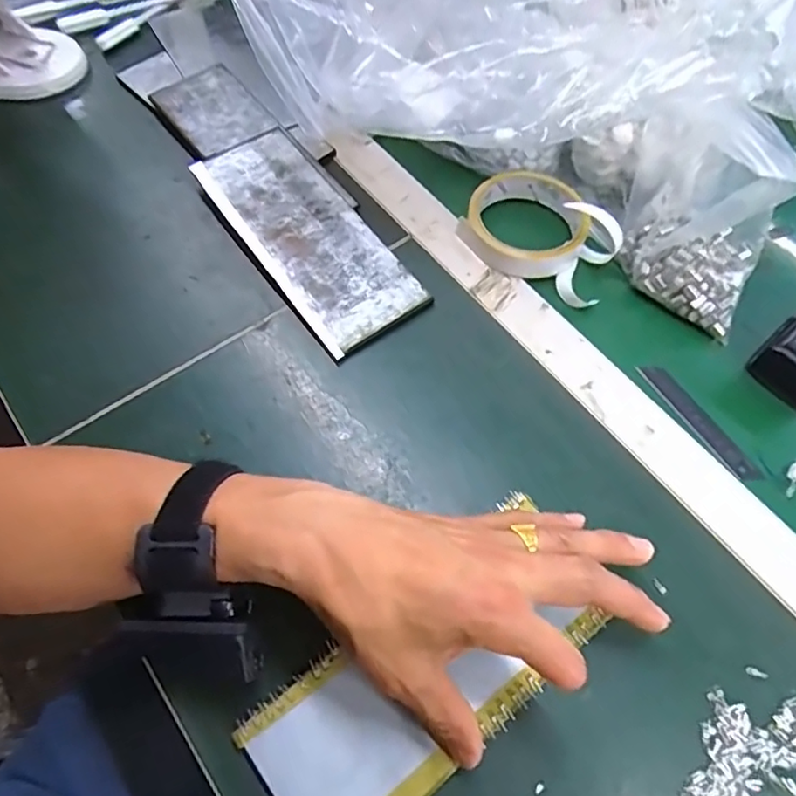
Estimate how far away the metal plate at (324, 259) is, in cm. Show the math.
Edges: (236, 147), (383, 330)
Real span: about 17.6 cm
Apparent span = sqrt((383 - 236)^2 + (330 - 147)^2) = 235 px
Focal length: about 600 px
Depth = focal length * real span / apparent span = 600 * 17.6 / 235 = 44.9 cm
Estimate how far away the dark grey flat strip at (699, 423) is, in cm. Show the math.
Edges: (647, 367), (754, 480)
Real span: about 10.4 cm
Apparent span = sqrt((754 - 647)^2 + (480 - 367)^2) = 156 px
Depth = focal length * real span / apparent span = 600 * 10.4 / 156 = 40.0 cm
